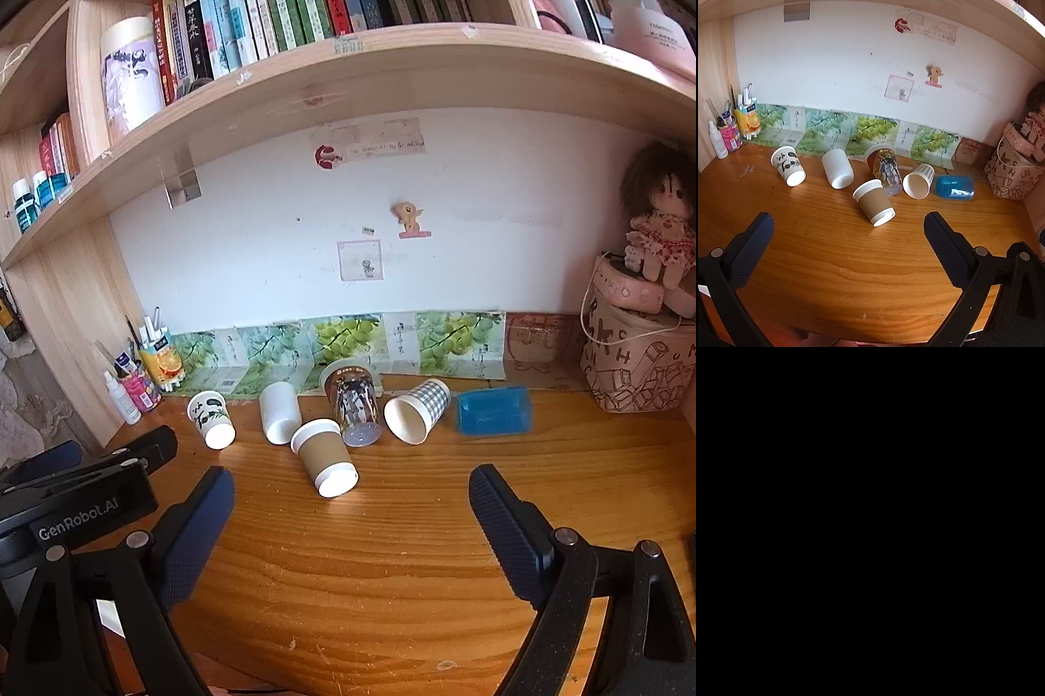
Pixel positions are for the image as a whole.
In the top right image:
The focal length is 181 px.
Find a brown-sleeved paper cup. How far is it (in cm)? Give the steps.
Location: (874, 202)
Edges: (862, 209), (887, 196)
Size in pixels = sqrt((887 - 862)^2 + (209 - 196)^2) = 28 px
Physical size ≈ 5.9 cm
Distance = focal length * physical size / size in pixels = 181 * 5.9 / 28 = 38.1 cm
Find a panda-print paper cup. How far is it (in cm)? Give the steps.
Location: (787, 166)
Edges: (779, 148), (796, 186)
Size in pixels = sqrt((796 - 779)^2 + (186 - 148)^2) = 42 px
Physical size ≈ 10.6 cm
Distance = focal length * physical size / size in pixels = 181 * 10.6 / 42 = 45.7 cm
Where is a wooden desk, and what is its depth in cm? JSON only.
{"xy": [835, 262], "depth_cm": 31.1}
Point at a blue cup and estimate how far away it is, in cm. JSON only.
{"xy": [954, 188], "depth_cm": 41.2}
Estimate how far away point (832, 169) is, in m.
0.44
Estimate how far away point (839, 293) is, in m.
0.26
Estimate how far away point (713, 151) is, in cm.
48.2
